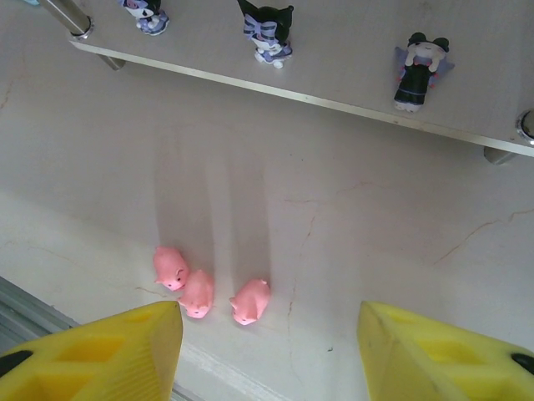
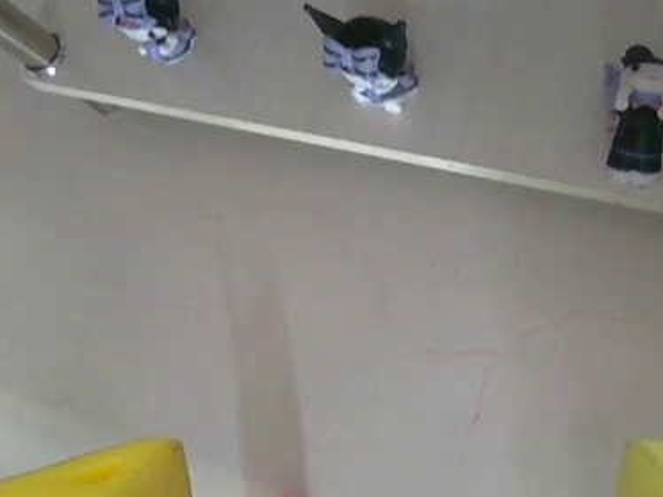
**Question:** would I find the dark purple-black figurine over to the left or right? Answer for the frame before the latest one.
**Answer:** left

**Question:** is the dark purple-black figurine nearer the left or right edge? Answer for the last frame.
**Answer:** right

